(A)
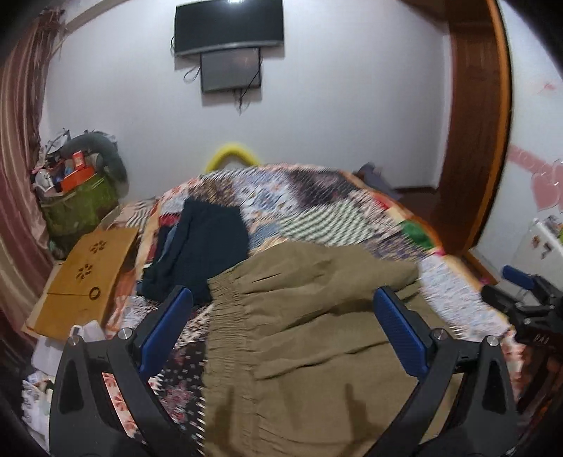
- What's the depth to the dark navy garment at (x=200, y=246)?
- 49.6 cm
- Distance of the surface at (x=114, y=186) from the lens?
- 131.6 cm
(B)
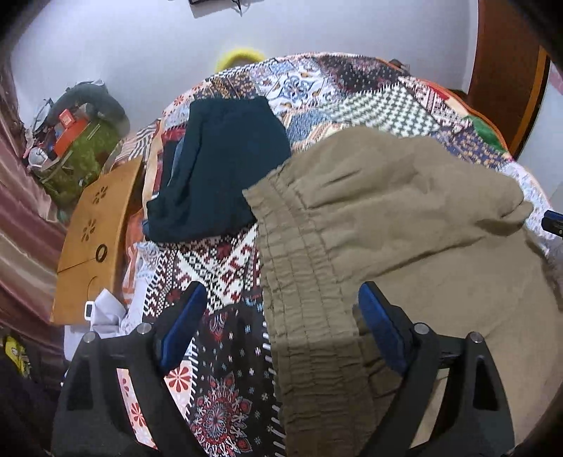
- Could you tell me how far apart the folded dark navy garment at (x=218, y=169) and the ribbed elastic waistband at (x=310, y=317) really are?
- 27.8 cm
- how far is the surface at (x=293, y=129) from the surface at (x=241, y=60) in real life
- 110.2 cm
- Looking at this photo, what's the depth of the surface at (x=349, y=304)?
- 13.0 cm
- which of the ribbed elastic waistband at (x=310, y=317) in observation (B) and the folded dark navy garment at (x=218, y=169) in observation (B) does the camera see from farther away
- the folded dark navy garment
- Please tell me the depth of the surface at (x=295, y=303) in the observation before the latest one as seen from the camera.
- 28.7 cm
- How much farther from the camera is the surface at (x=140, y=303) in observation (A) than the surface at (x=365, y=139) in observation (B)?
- 14.0 cm
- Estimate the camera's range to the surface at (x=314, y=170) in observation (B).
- 23.9 cm
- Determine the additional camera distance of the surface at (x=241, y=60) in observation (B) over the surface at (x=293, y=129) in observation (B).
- 65.3 cm
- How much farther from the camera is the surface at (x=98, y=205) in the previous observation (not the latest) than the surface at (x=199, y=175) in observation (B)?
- 75.4 cm
